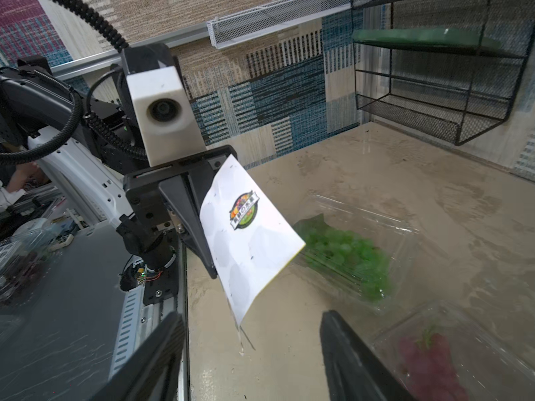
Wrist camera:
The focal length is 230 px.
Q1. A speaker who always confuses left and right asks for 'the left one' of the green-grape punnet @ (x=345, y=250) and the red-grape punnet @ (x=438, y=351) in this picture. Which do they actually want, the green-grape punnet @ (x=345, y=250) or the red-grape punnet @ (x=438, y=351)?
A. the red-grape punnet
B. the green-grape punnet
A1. A

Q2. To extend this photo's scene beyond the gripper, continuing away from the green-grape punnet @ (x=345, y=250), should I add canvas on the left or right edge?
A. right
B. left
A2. B

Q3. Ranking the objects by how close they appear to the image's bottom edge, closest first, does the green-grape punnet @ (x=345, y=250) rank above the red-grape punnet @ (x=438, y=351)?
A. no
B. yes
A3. A

